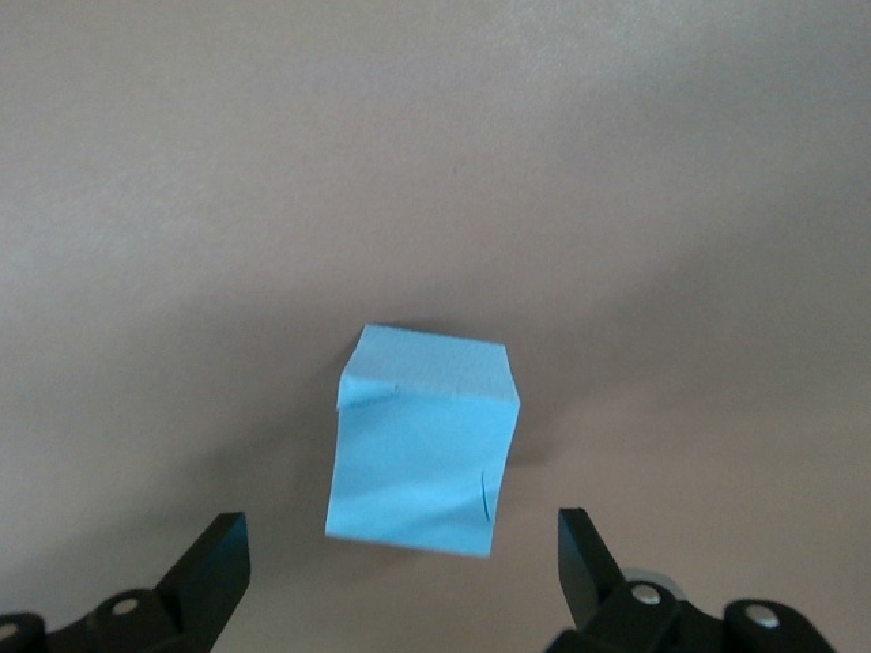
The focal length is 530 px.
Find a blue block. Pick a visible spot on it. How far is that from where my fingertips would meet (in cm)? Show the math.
Where the fingertips would meet: pixel (404, 520), depth ~ 16.4 cm
Blue block: pixel (428, 400), depth ~ 15.0 cm
Forward = object depth - fingertip depth = 15.0 - 16.4 = -1.4 cm
Right of the fingertips ~ 0.8 cm
Down from the fingertips ~ -3.9 cm
Straight-line distance = sqrt(forward**2 + right**2 + down**2) = sqrt((-1.4)**2 + 0.8**2 + (-3.9)**2) = 4.2 cm
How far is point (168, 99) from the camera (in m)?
0.19
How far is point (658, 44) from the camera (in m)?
0.19
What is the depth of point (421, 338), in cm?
20.3
